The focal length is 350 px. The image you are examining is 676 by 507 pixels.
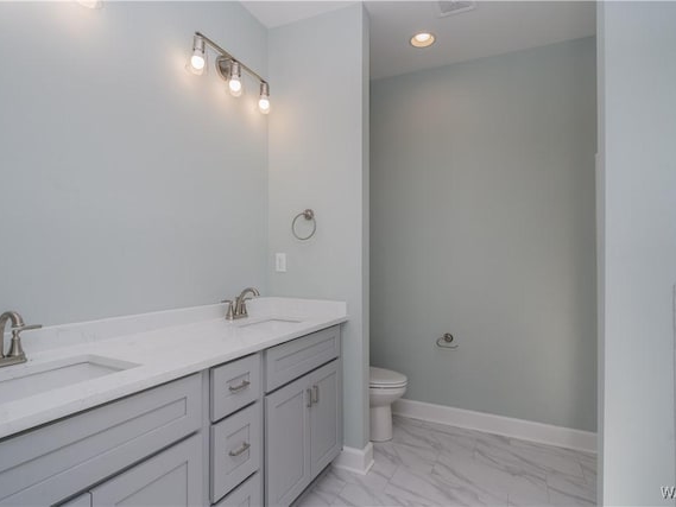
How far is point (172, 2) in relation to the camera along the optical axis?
1.65 metres

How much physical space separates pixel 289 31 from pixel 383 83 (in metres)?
0.96

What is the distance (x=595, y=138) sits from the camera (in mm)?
2296

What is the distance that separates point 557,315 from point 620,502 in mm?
1245

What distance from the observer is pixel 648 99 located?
1.31 metres

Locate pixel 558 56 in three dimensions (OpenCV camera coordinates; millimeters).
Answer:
(1496, -1335, 2405)

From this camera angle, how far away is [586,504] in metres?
1.76

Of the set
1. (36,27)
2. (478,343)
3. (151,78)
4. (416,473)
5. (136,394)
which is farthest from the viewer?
(478,343)

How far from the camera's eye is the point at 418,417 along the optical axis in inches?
107

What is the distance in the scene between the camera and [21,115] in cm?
114

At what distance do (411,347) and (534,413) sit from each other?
91cm

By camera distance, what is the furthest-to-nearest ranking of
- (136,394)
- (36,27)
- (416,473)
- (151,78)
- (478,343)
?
(478,343)
(416,473)
(151,78)
(36,27)
(136,394)

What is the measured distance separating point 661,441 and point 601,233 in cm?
78

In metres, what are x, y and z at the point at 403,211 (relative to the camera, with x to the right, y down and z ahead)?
(0.52, -0.33, 2.83)

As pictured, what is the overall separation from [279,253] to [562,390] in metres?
2.07

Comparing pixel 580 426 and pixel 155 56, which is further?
pixel 580 426

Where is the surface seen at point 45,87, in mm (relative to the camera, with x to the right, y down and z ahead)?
(-997, -567, 1202)

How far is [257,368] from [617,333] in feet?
4.52

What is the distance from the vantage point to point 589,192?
230 cm

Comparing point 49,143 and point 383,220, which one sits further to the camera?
point 383,220

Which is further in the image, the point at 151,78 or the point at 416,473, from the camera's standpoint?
the point at 416,473

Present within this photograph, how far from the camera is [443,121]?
2.70 m

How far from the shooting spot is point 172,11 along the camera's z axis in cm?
165
